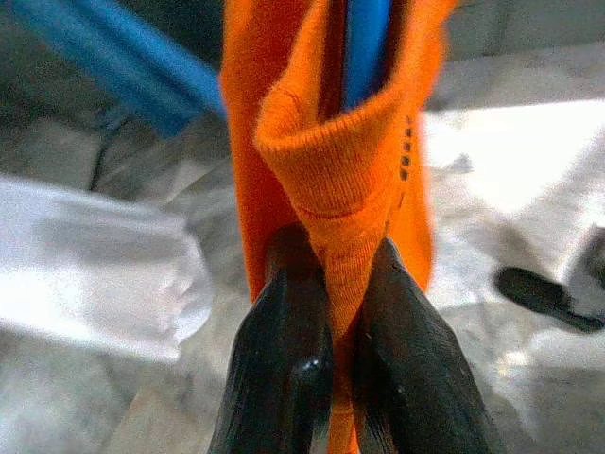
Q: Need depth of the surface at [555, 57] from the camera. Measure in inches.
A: Looks like 33.5 inches.
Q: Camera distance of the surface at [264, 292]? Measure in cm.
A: It's about 6.5 centimeters away.
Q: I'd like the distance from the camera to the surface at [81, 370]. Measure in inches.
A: Depth: 37.1 inches.
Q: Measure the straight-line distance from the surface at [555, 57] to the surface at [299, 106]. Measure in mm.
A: I'd say 1039 millimeters.
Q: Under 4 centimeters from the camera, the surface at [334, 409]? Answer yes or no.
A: No
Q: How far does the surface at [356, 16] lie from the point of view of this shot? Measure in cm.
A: Looks like 6.1 centimeters.
